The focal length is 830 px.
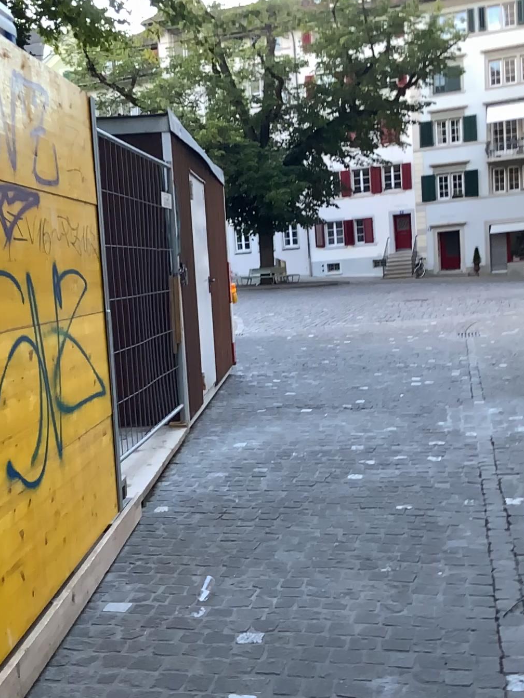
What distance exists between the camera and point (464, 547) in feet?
12.0

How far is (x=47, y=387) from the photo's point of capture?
3.10 m

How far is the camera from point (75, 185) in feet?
11.7

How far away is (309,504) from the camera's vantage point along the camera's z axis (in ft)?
14.1

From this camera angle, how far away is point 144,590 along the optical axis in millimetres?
3382

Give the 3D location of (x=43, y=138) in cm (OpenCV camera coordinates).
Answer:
(-84, -81, 324)

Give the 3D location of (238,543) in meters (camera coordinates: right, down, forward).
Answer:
(-0.11, 0.91, 3.85)

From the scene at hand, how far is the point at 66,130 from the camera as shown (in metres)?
3.49

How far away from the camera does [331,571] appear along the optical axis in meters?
3.46

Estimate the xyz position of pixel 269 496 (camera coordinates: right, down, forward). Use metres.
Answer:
(0.04, 0.80, 4.47)

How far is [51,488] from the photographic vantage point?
308 cm

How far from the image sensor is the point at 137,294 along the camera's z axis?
15.8 ft
